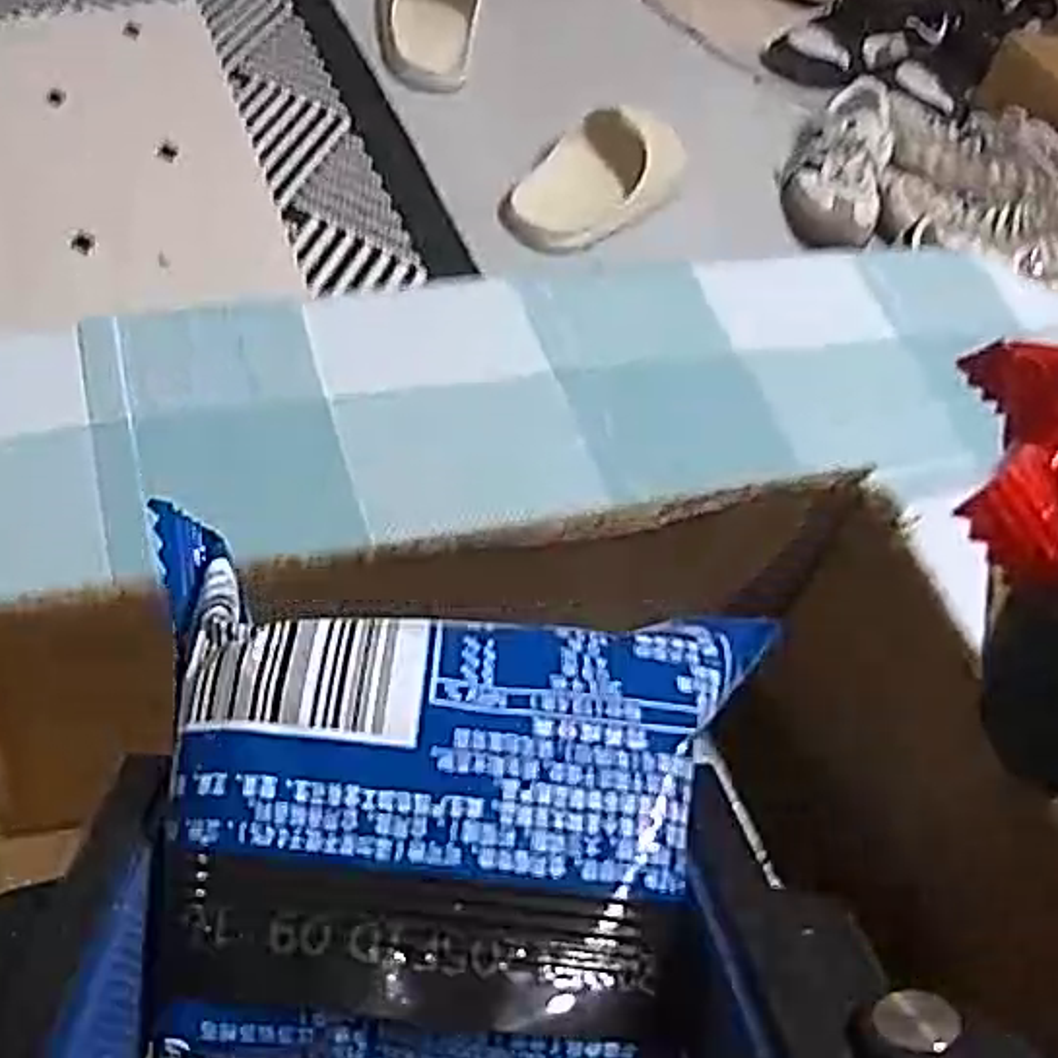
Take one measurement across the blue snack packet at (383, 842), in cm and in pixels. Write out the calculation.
True size ≈ 4.6 cm
Endpoints: (163, 834), (687, 854)
Apparent size = √((687 - 163)² + (854 - 834)²) = 524 px
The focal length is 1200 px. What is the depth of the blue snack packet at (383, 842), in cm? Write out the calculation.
Depth = focal length · true size / apparent size = 1200 · 4.6 / 524 = 10.5 cm
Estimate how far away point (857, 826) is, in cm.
27.5
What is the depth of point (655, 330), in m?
0.450
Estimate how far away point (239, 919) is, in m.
0.097
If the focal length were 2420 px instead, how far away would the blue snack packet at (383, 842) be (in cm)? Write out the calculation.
Depth = focal length · true size / apparent size = 2420 · 4.6 / 524 = 21.2 cm
